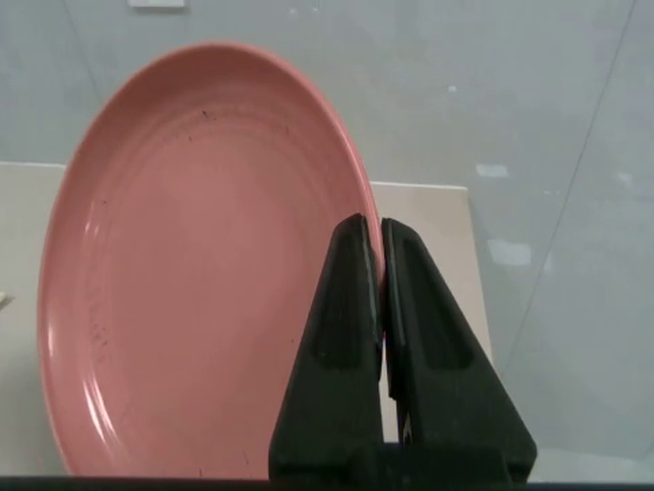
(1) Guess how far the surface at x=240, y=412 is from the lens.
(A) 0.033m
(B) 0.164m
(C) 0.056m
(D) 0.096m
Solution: B
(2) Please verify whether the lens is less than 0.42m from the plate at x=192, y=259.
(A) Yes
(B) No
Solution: A
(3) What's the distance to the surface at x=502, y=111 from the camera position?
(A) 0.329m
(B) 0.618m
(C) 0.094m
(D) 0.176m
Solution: B
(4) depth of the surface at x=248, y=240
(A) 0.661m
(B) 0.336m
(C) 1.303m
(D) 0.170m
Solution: D
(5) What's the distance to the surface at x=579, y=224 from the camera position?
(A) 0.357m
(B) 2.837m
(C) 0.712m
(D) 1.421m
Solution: C
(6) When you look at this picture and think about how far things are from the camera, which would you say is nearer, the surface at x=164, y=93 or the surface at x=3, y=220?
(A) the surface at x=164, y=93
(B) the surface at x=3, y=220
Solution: A
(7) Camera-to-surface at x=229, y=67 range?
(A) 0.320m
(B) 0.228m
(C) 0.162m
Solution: C
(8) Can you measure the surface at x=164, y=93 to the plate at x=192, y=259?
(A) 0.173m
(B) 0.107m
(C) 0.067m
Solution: C
